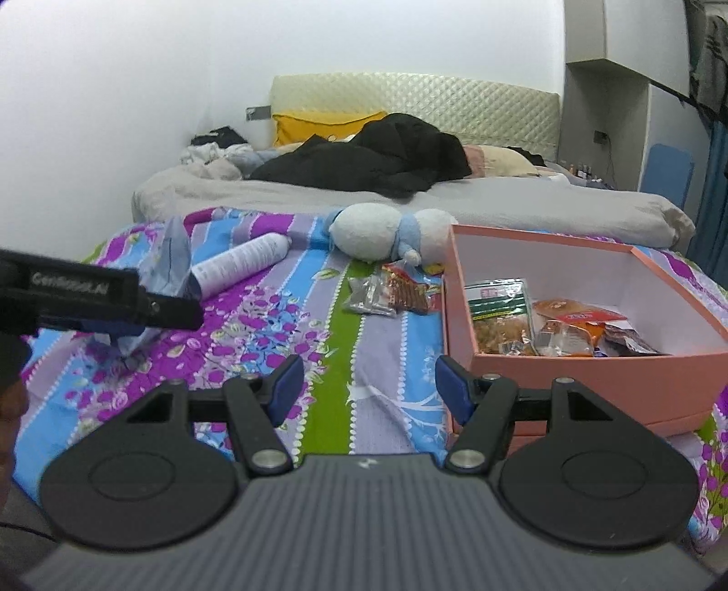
**Quick one: depth of point 514,166 (inches)? Answer in JSON.**
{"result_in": 47.1}

**From the viewpoint of this shot, is the pink box @ 592,378 under 4.4 inches away? Answer in JSON.**
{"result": false}

**which one closer to camera, the white tube @ 241,264 or point 536,222? Answer in JSON.**
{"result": "white tube @ 241,264"}

**How much farther off is point 422,115 than point 491,336 (inches)? Answer in JSON.**
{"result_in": 56.5}

**Estimate the distance between the camera and point 521,218. (in inches) Answer in JSON.**
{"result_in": 27.8}

